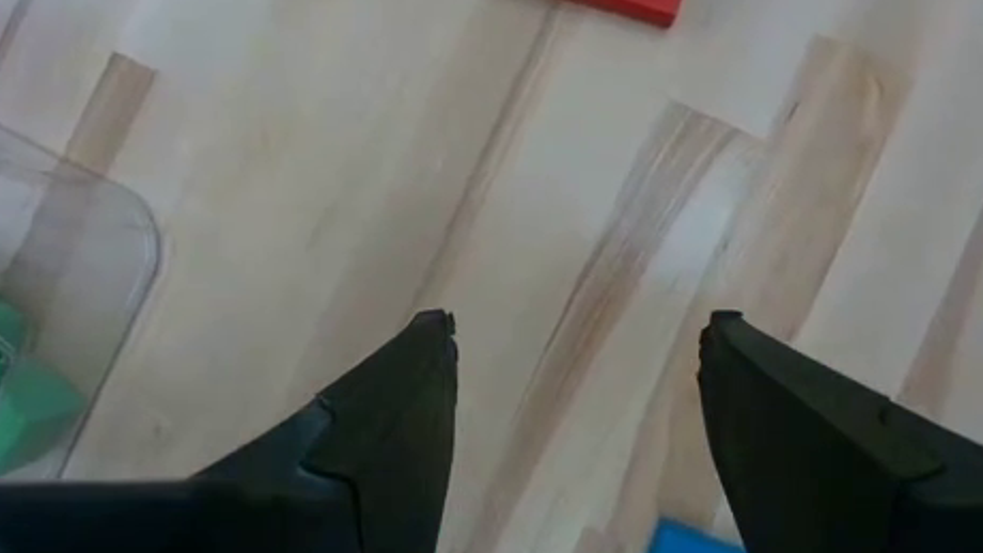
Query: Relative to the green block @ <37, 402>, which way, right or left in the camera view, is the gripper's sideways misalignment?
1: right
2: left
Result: 1: right
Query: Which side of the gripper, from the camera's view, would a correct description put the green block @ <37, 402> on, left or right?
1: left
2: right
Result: 1: left
